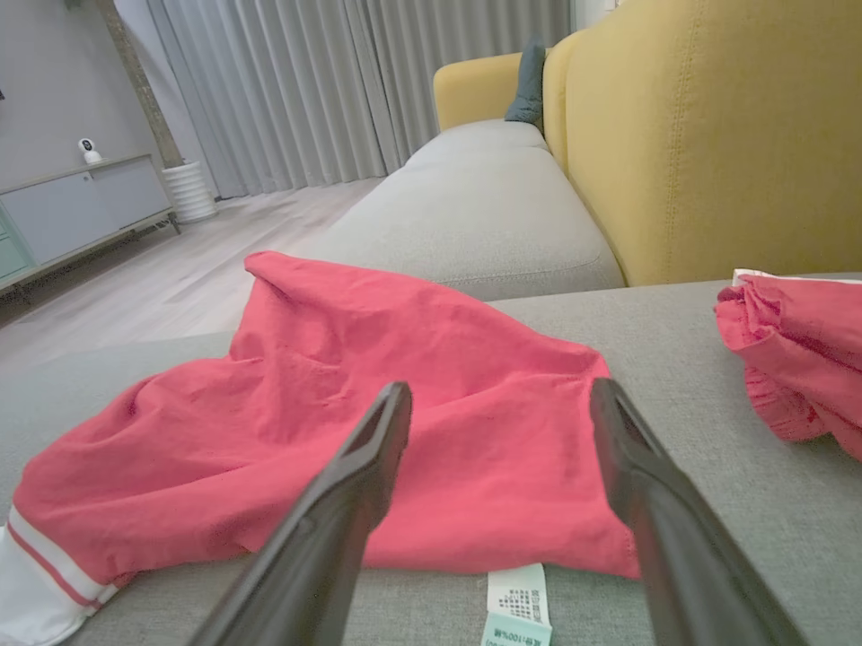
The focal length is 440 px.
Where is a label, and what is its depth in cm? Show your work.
Position in the image: (520, 606)
Opposite edges: (487, 604), (548, 604)
Size in pixels = 548 - 487 = 61 px
Physical size ≈ 2.6 cm
Depth = focal length * physical size / size in pixels = 440 * 2.6 / 61 = 18.8 cm
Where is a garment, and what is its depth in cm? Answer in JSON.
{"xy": [278, 405], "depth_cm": 28.2}
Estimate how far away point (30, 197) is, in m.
1.88
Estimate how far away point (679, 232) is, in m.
0.53
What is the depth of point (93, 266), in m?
2.42
